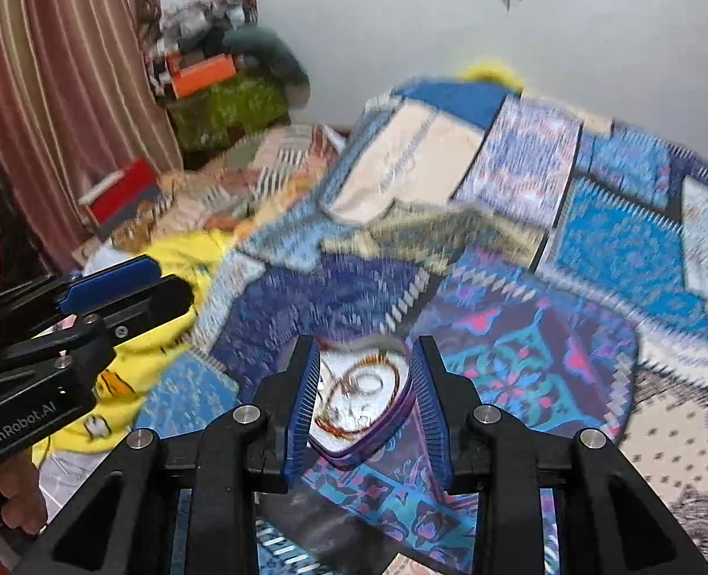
* **farther one between the spot at pixel (538, 341) and the spot at pixel (84, 286):** spot at pixel (538, 341)
* **the spot at pixel (584, 446) z distance from camera (m):** 0.063
* **depth difference (the spot at pixel (480, 79) farther than the spot at pixel (551, 282)) (m):** 0.840
* **the spot at pixel (534, 57) camera range (m):** 0.979
* **the spot at pixel (261, 63) z-depth (m):** 1.332
